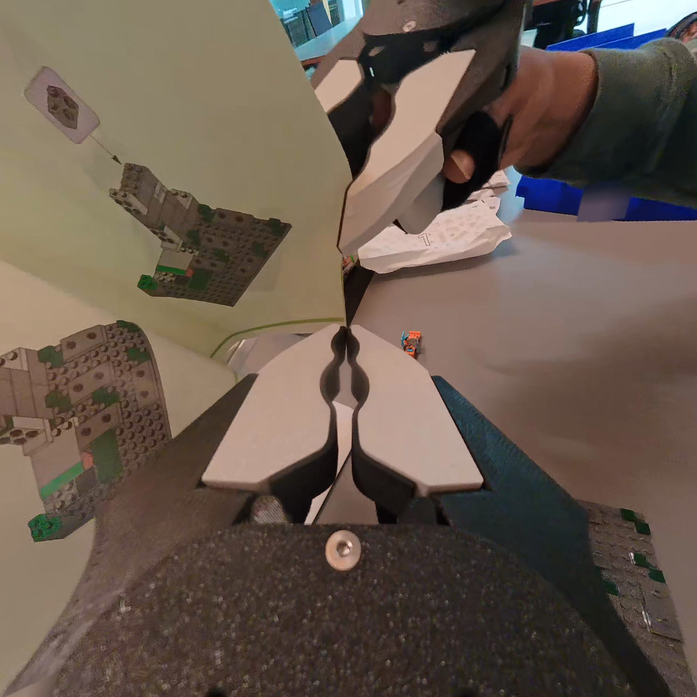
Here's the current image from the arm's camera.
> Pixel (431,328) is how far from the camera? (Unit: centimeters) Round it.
43 cm
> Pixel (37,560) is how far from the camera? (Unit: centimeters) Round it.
13 cm
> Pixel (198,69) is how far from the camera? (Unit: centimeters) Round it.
9 cm
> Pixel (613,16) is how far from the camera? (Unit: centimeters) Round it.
317 cm
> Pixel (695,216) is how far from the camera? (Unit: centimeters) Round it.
44 cm
